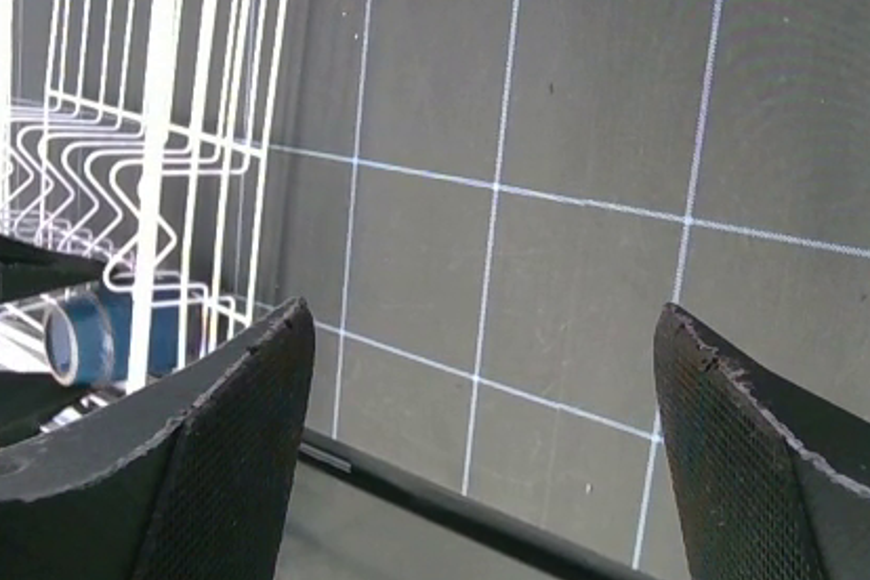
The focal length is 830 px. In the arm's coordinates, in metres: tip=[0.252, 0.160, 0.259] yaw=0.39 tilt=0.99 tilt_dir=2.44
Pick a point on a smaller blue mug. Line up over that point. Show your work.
Smaller blue mug: at (89, 324)
Going straight down, the gripper lands at: (824, 244)
Gap right in the picture ≈ -0.418 m
Gap up in the picture ≈ -0.064 m
Picture right, in the arm's axes = (cos(yaw), sin(yaw)) = (cos(0.39), sin(0.39)) = (0.925, 0.380)
Picture up, in the arm's axes = (-sin(yaw), cos(yaw)) = (-0.380, 0.925)
Move = gap right * picture right + gap up * picture up = -0.418 * (0.925, 0.380) + (-0.064) * (-0.380, 0.925) = (-0.362, -0.218) m
New position = tip + move = (0.252, 0.160) + (-0.362, -0.218) = (-0.110, -0.058) m
Length of the move = sqrt((-0.362)^2 + (-0.218)^2) = 0.423 m
Lined up before the move (within 0.02 m)? 0.423 >= 0.02, so no
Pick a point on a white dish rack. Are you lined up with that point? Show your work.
White dish rack: at (169, 57)
Going straight down, the gripper lands at: (824, 244)
Gap right in the picture ≈ -0.297 m
Gap up in the picture ≈ 0.090 m
Picture right, in the arm's axes = (cos(yaw), sin(yaw)) = (cos(0.39), sin(0.39)) = (0.925, 0.380)
Picture up, in the arm's axes = (-sin(yaw), cos(yaw)) = (-0.380, 0.925)
Move = gap right * picture right + gap up * picture up = -0.297 * (0.925, 0.380) + 0.090 * (-0.380, 0.925) = (-0.309, -0.030) m
New position = tip + move = (0.252, 0.160) + (-0.309, -0.030) = (-0.057, 0.130) m
Length of the move = sqrt((-0.309)^2 + (-0.030)^2) = 0.310 m
Lined up (within 0.02 m)? 0.310 >= 0.02, so no
